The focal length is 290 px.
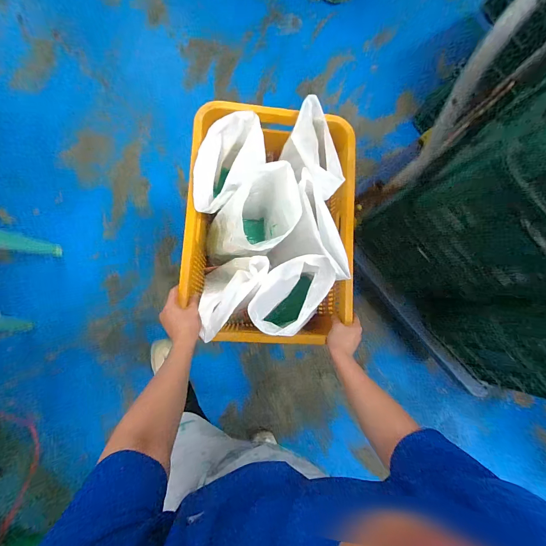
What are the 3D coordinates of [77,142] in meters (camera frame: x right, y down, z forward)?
(-0.844, -0.562, 1.231)

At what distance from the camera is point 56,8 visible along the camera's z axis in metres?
1.245

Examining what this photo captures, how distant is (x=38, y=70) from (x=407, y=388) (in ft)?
6.806

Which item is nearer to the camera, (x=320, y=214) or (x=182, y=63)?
(x=320, y=214)

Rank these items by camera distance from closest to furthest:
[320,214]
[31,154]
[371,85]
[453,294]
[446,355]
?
[320,214] → [453,294] → [446,355] → [31,154] → [371,85]

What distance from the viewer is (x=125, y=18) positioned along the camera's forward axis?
1.254m

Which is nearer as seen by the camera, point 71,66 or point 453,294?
point 453,294

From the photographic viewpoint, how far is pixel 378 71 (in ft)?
4.252

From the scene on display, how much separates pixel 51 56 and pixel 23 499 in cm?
170.3

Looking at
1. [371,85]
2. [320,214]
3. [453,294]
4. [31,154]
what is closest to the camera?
[320,214]

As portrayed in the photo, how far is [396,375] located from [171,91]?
158.2cm

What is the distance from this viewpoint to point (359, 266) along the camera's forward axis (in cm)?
114.5

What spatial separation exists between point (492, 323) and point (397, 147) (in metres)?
0.831

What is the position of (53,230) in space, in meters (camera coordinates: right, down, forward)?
(-0.857, -0.166, 1.117)

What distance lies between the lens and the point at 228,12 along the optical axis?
128.0 cm

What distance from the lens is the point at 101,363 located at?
112.3 cm

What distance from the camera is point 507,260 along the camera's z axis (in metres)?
0.651

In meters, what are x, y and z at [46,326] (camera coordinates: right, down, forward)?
(-0.879, 0.206, 1.105)

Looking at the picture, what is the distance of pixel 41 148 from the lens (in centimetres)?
120.0

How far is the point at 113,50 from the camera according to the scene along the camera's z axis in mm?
1238

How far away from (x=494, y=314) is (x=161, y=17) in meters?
1.734

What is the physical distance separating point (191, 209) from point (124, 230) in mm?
701

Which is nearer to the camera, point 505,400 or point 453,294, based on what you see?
point 453,294
